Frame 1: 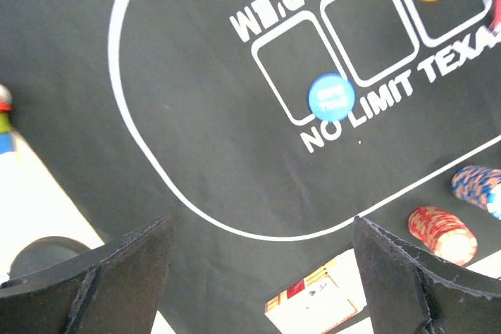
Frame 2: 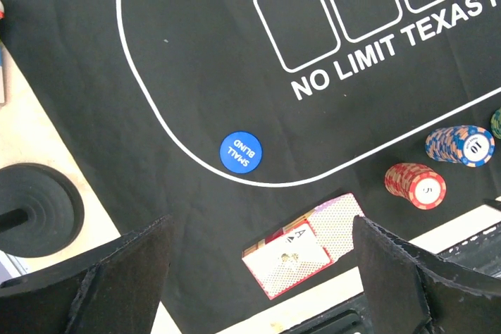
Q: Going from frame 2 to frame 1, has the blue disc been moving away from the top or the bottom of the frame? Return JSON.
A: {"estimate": "the bottom"}
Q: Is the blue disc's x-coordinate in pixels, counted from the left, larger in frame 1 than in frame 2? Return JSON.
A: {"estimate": "yes"}
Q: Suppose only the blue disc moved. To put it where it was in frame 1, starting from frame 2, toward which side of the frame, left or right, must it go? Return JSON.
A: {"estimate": "right"}
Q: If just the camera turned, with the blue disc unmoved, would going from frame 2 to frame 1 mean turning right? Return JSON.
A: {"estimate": "no"}
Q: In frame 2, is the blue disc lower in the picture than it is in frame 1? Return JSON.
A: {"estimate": "yes"}
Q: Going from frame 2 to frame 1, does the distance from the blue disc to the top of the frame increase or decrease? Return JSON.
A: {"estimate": "decrease"}
